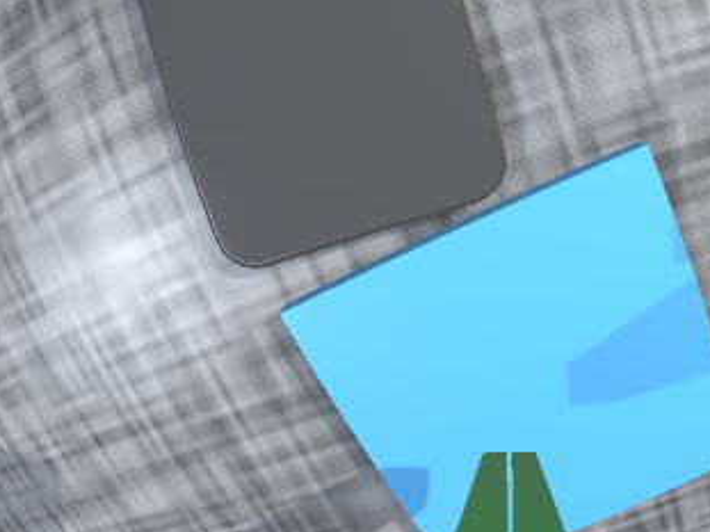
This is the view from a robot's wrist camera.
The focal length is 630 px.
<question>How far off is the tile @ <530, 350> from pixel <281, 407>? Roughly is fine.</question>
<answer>0.07 meters</answer>
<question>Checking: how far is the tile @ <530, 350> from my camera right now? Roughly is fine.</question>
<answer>0.15 meters</answer>
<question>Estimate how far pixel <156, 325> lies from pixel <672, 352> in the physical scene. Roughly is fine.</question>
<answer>0.14 meters</answer>
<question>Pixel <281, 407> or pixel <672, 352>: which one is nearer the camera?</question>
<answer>Pixel <672, 352></answer>
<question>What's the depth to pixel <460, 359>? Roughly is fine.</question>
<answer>0.16 meters</answer>
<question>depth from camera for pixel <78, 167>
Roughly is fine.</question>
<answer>0.16 meters</answer>
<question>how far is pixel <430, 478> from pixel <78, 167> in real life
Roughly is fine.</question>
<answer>0.13 meters</answer>
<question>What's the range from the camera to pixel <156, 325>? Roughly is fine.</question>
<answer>0.17 meters</answer>
